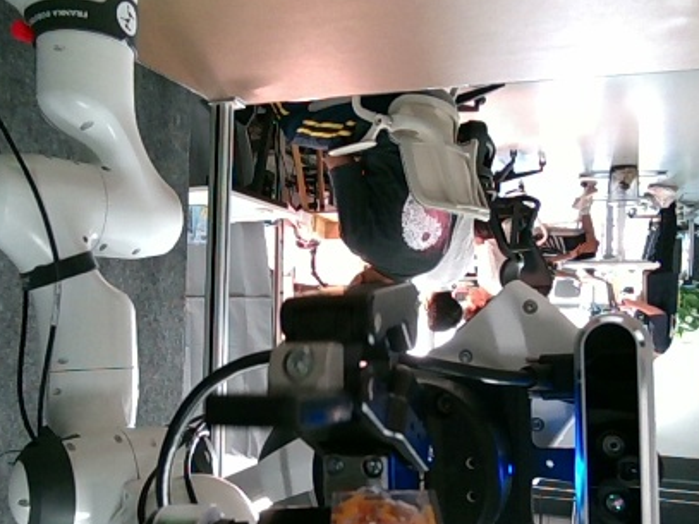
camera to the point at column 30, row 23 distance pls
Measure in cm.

79.3 centimetres

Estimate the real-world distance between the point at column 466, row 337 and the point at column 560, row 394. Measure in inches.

2.4 inches

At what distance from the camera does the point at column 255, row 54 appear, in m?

1.255 metres

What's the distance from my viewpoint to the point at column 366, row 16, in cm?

109.8 centimetres

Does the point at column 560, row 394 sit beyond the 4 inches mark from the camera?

yes

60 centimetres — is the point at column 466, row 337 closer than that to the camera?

yes

